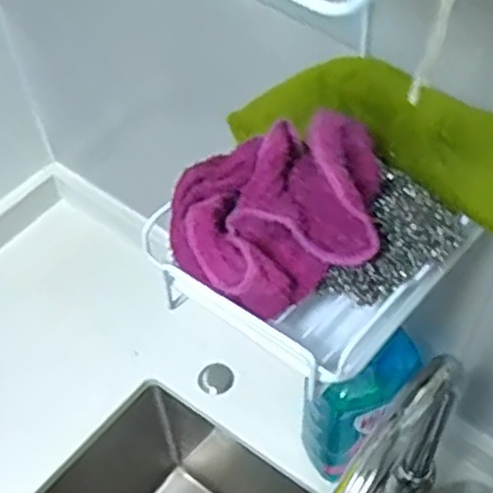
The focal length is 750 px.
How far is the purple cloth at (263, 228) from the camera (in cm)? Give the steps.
Edges: (177, 266), (380, 160)
Actual size: about 12.4 cm
Size in the image = sqrt((380 - 177)^2 + (266 - 160)^2) = 229 px
Distance from the camera = focal length * actual size / size in the image = 750 * 12.4 / 229 = 40.6 cm
